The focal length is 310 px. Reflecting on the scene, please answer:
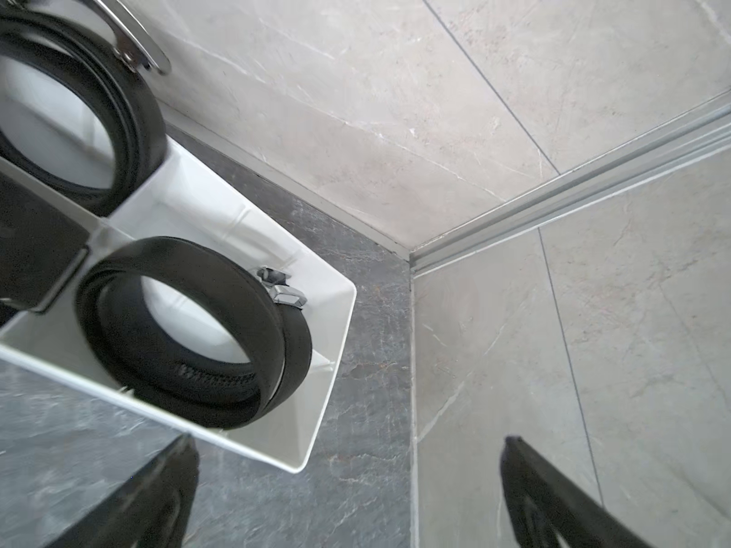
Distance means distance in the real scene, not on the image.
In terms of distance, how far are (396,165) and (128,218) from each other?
0.950 ft

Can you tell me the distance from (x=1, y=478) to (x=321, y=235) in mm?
323

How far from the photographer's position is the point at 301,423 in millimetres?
240

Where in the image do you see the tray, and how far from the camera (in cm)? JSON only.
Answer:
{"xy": [326, 360], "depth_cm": 26.5}

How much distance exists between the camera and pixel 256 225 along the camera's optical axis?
0.26 metres

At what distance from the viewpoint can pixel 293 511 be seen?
28.1 cm

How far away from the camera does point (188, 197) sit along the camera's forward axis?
0.826ft

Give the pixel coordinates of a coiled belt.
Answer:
[198, 331]

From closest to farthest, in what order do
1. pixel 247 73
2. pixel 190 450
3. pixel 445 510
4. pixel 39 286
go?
pixel 190 450 < pixel 39 286 < pixel 247 73 < pixel 445 510

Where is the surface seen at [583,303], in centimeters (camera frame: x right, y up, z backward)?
(26.0, -3.3, -37.5)

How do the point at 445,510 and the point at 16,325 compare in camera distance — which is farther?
the point at 445,510

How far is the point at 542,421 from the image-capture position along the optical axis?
36.5 cm

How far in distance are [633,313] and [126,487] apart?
1.433 ft

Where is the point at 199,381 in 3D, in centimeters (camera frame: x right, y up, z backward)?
(-12.2, -7.3, -22.3)

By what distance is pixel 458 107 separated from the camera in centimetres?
32.9

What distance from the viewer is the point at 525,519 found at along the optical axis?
0.285 feet

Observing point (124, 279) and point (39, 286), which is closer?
point (39, 286)

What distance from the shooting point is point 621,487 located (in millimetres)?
301

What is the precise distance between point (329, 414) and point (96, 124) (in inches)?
12.55
